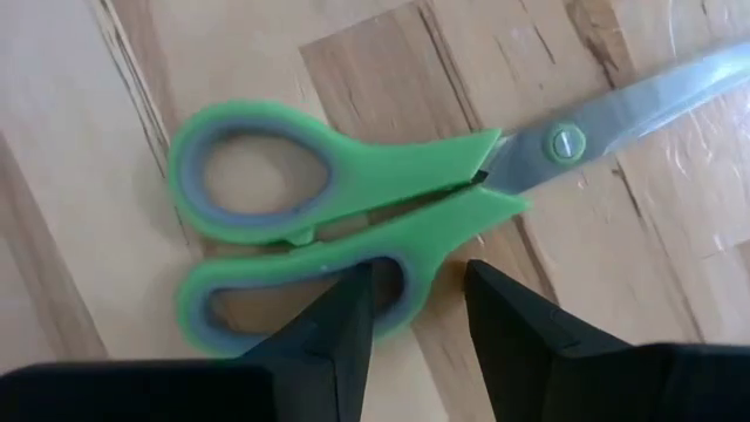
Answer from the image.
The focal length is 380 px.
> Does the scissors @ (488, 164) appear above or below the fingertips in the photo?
Above.
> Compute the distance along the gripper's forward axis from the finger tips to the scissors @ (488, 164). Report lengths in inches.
0.3in.
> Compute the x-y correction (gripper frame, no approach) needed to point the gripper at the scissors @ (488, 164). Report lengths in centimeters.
Right 1.9cm, up 3.1cm.
